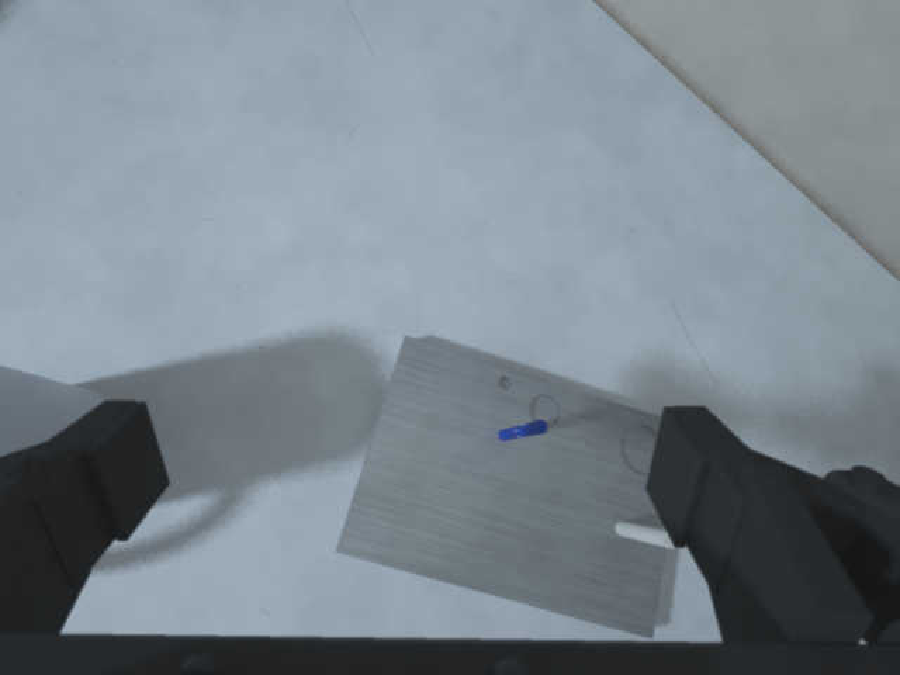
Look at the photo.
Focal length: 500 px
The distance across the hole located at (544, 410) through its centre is 1.8cm.
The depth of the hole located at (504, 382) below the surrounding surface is 0.4cm.
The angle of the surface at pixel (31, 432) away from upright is 0°.
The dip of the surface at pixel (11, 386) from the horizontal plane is 90°.
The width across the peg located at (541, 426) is 0.6cm.
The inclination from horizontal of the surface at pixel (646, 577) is 0°.
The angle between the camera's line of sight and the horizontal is 73°.
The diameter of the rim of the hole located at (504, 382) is 0.7cm.
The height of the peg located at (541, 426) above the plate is 6.0cm.
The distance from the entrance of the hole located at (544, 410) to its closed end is 0.4cm.
